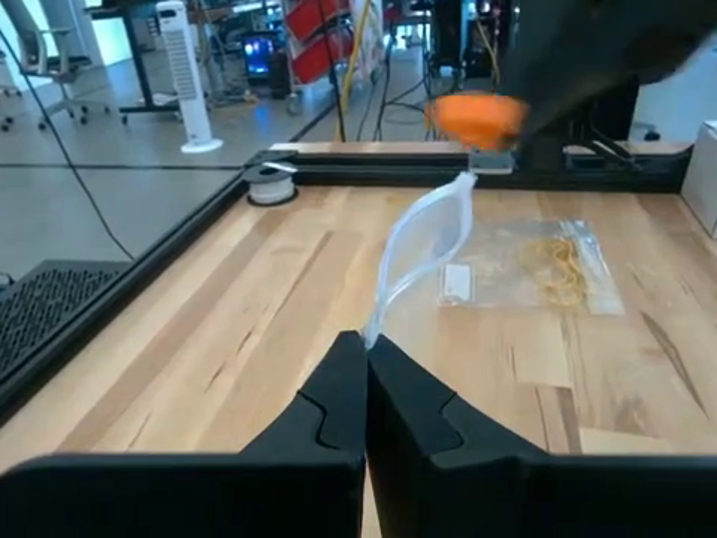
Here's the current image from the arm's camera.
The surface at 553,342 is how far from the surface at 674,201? Just about 291 millimetres.
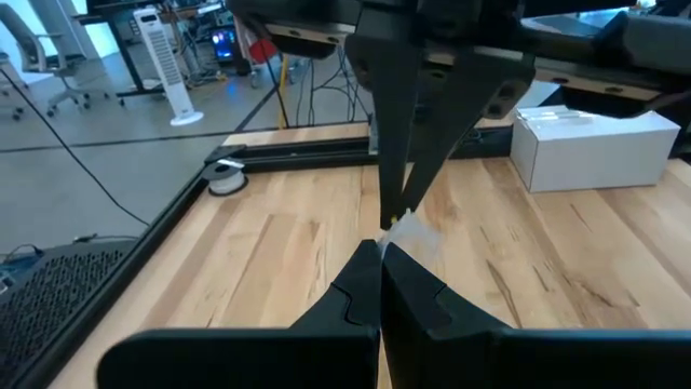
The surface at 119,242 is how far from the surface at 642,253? Just about 897 millimetres.
